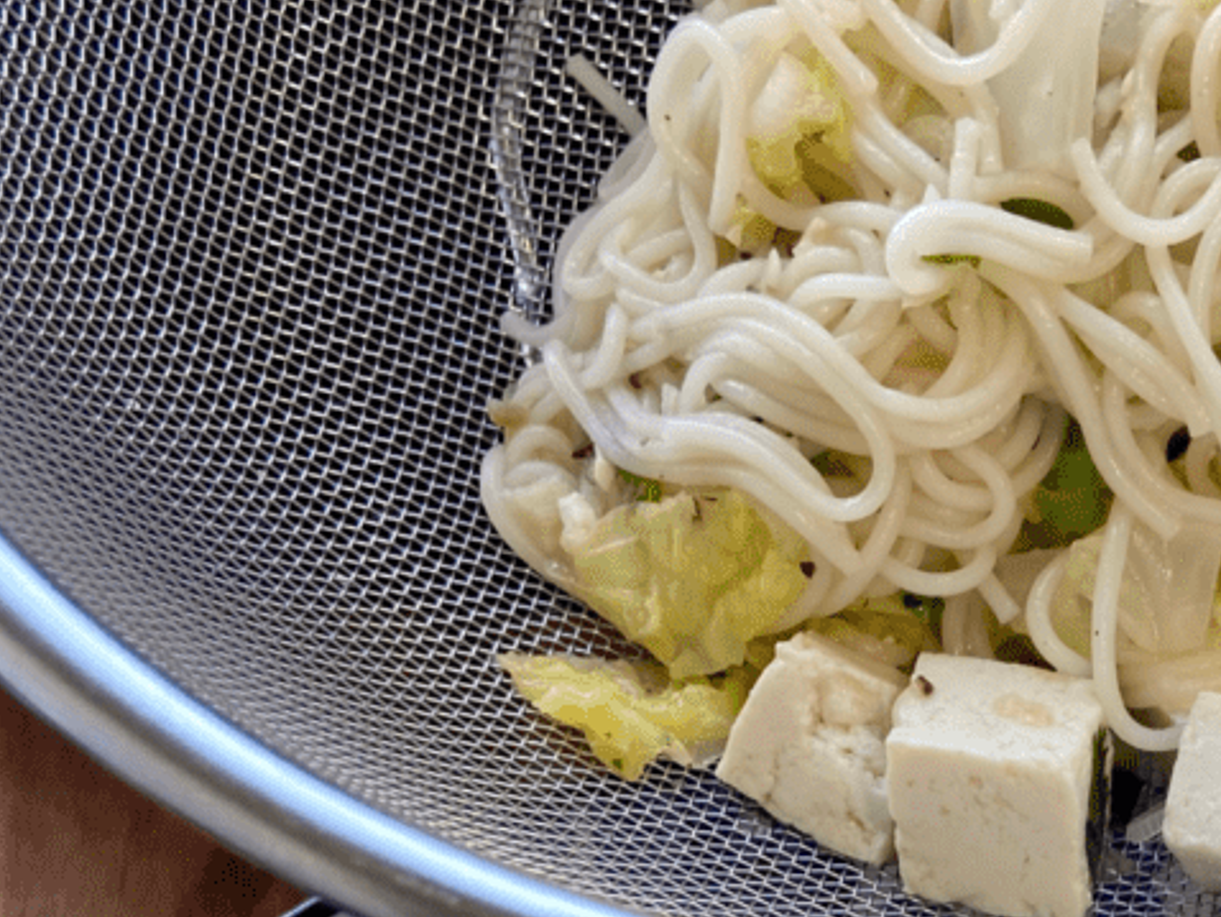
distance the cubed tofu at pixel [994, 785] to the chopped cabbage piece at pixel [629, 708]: 1.5 in.
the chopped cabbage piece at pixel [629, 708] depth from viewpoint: 12.2 in.
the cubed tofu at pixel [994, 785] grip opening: 0.7 in.
